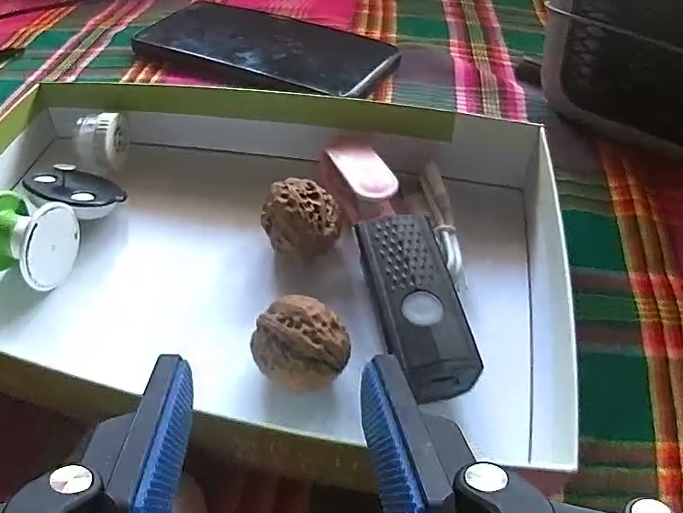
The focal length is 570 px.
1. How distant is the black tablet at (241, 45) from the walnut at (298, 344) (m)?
Approximately 0.22 m
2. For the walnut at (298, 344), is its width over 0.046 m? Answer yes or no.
No
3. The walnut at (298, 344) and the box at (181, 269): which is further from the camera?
The box
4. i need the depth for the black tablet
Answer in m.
Approximately 0.33 m
